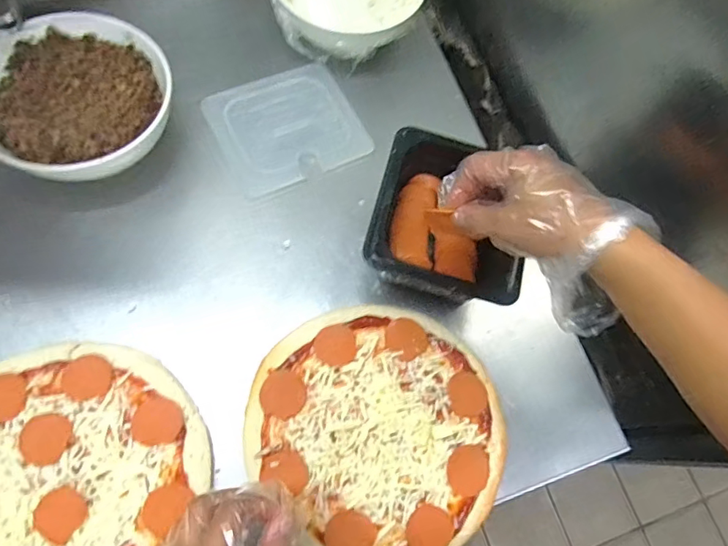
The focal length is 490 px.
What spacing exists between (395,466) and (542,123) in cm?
47.7

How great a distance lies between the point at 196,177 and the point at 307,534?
413 mm

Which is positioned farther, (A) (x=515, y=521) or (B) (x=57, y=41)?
(A) (x=515, y=521)

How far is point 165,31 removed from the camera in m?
0.659

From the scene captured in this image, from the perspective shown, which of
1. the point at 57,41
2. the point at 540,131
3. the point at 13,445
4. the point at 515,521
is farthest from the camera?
the point at 515,521

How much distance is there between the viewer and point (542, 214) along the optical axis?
1.151 ft

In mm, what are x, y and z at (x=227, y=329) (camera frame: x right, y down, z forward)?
(-151, 63, 538)

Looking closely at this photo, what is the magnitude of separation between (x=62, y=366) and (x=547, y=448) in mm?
508

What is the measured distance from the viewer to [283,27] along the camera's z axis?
0.623 metres

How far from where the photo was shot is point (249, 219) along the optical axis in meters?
0.573

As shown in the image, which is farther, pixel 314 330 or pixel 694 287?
pixel 314 330

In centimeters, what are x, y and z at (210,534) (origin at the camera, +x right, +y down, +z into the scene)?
(-10.6, 18.1, 33.7)

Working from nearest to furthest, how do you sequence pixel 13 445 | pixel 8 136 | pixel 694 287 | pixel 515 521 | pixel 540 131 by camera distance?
1. pixel 694 287
2. pixel 13 445
3. pixel 8 136
4. pixel 540 131
5. pixel 515 521

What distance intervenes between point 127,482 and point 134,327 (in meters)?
0.154

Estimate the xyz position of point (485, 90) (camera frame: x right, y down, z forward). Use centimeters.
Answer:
(18.0, -26.9, 71.9)

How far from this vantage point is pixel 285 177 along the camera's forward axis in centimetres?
59.2

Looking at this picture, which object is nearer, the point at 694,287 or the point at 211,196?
the point at 694,287

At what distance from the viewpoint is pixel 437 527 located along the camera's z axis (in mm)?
491

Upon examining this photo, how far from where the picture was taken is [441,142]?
535 millimetres

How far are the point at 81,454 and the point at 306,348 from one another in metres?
0.228

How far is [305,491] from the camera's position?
0.458 m

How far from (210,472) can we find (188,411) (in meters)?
0.063

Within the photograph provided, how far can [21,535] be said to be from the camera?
421 millimetres
